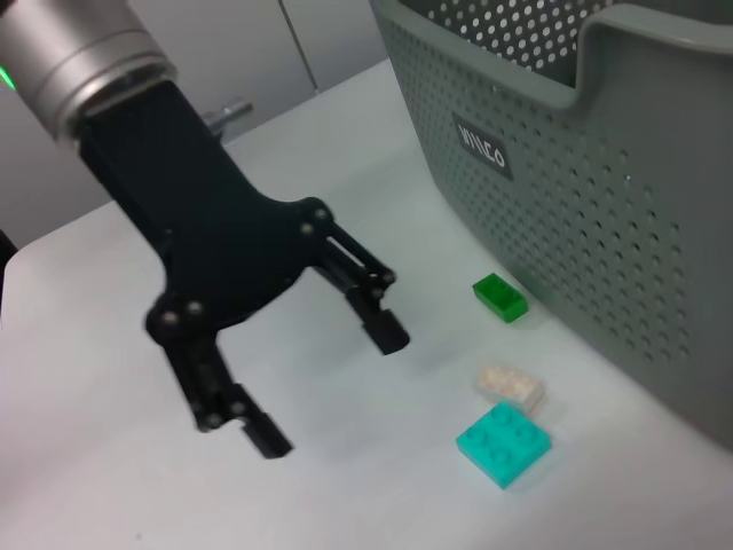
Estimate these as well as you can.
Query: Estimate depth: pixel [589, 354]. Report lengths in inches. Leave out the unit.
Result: 13.8
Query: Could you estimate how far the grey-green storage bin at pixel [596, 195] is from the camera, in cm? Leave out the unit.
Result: 25.6
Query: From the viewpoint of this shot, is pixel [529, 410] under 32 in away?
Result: yes
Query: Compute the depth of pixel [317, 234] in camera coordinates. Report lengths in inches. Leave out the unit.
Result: 11.4
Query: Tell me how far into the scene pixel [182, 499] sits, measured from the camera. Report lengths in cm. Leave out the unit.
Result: 37.5
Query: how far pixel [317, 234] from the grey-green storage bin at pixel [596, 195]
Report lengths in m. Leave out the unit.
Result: 0.111
